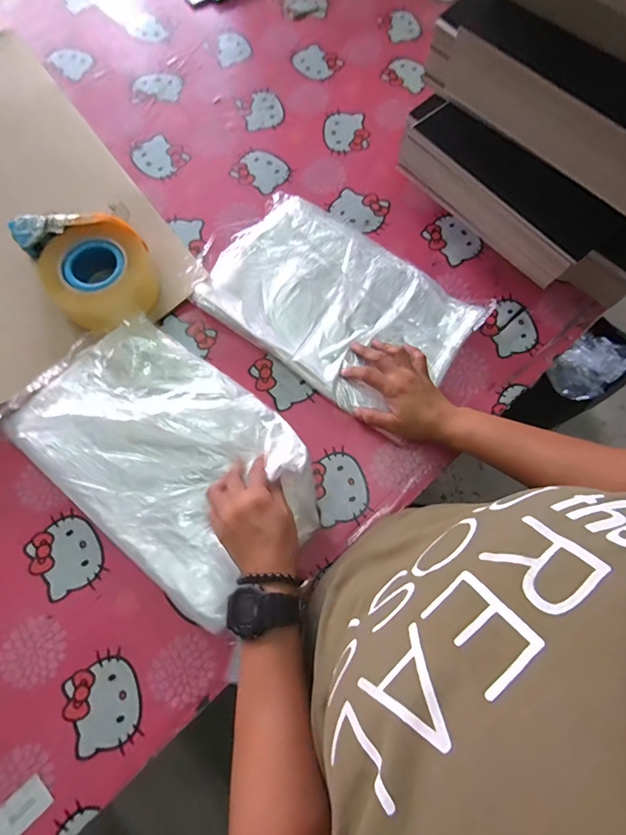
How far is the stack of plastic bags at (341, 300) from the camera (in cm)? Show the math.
Opposite edges: (237, 235), (441, 381)
True size ~ 32.9 cm
Size in the image = sqrt((441 - 237)**2 + (381 - 235)**2) = 251 px
Focal length ~ 420 px
Depth = focal length * true size / size in the image = 420 * 32.9 / 251 = 55.1 cm
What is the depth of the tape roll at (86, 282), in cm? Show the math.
Opposite edges: (46, 293), (151, 254)
True size ~ 13.9 cm
Size in the image = sqrt((151 - 46)**2 + (293 - 254)**2) = 112 px
Depth = focal length * true size / size in the image = 420 * 13.9 / 112 = 52.1 cm
